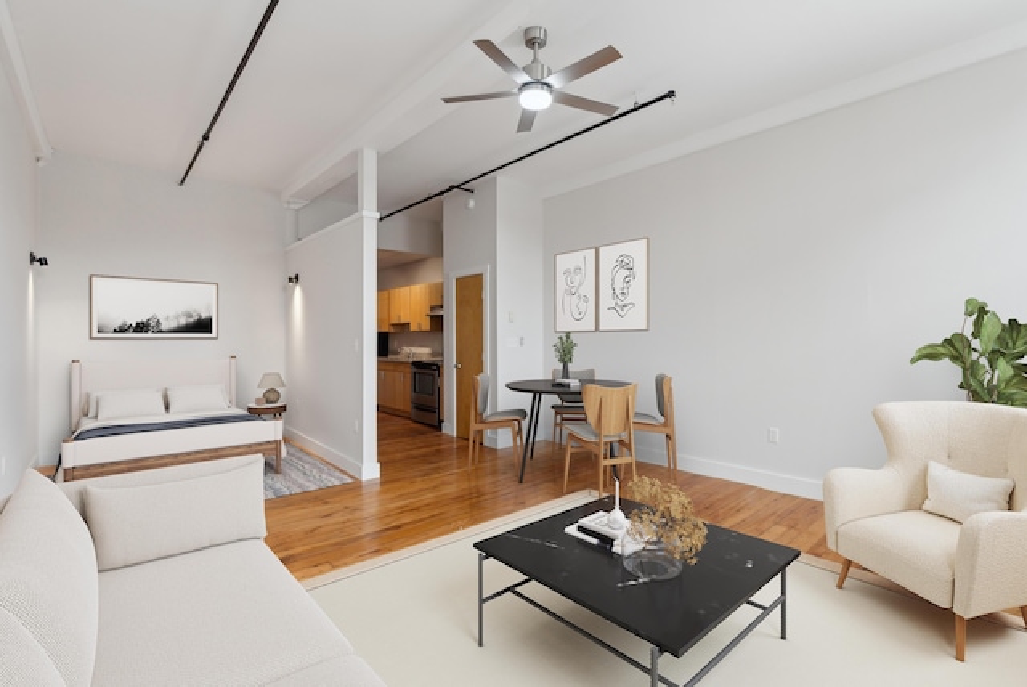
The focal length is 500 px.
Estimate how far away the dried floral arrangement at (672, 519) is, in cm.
185.7
